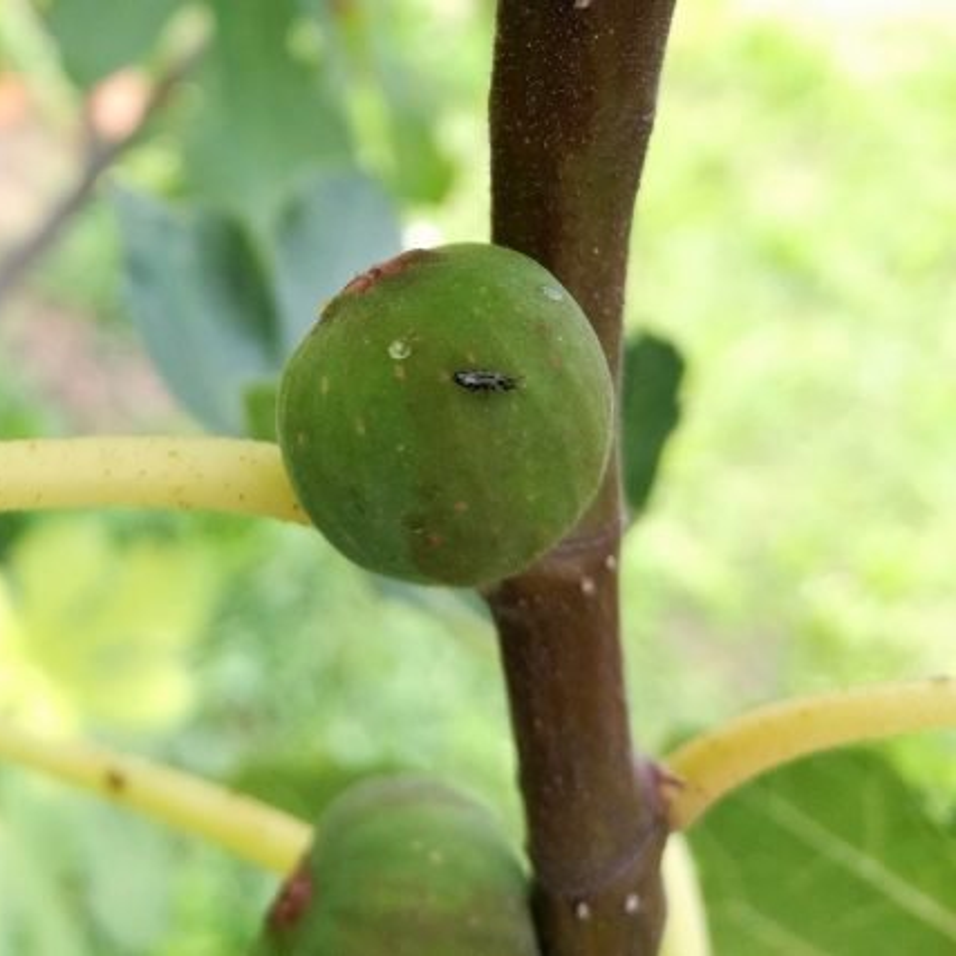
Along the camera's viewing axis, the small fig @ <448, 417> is 0.207 m out.
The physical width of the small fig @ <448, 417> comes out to 0.028 m.
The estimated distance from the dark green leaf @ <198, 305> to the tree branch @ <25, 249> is 0.235 m.
